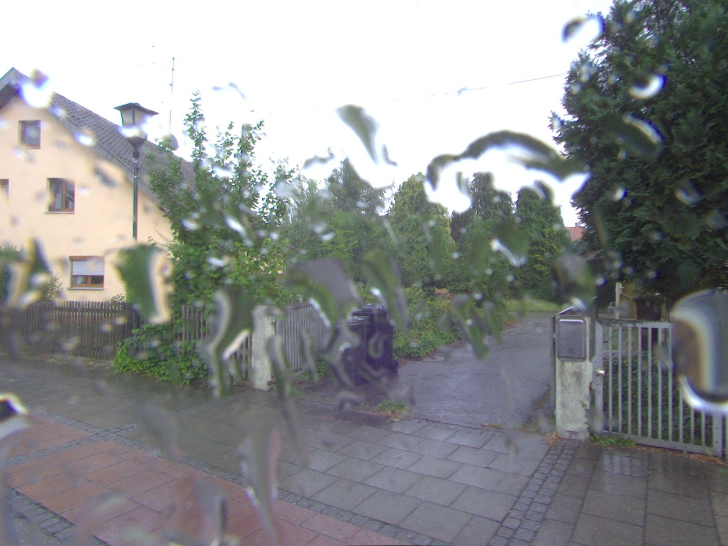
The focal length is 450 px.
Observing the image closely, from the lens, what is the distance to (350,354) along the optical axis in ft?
20.3

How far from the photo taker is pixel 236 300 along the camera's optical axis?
628 centimetres

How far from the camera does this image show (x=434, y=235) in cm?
2236

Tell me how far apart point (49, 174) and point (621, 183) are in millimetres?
18662

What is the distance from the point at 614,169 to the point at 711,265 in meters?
1.16

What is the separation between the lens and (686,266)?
3.77 metres

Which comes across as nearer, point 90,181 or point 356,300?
point 356,300

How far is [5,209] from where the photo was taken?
17.1 meters

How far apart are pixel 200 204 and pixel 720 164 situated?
678 centimetres

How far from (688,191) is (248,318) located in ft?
17.3

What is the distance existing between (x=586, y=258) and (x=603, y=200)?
21.1 m

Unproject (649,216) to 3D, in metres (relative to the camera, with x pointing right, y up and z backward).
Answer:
(2.49, 0.47, -3.76)

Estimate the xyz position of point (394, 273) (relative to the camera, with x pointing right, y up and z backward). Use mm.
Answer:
(975, -16, -14049)

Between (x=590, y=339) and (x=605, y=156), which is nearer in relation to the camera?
(x=590, y=339)

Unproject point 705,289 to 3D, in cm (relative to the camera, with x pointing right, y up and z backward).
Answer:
(313, -15, -390)

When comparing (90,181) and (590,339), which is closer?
(590,339)

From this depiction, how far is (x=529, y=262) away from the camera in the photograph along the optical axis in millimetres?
37517

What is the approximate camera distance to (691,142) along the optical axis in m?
3.51

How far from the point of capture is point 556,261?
35739 mm

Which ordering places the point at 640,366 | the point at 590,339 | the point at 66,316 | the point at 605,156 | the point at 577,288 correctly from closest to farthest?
1. the point at 590,339
2. the point at 605,156
3. the point at 640,366
4. the point at 66,316
5. the point at 577,288

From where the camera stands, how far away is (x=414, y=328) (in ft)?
32.1

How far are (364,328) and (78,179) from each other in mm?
14699

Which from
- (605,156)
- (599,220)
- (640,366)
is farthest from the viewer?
(640,366)
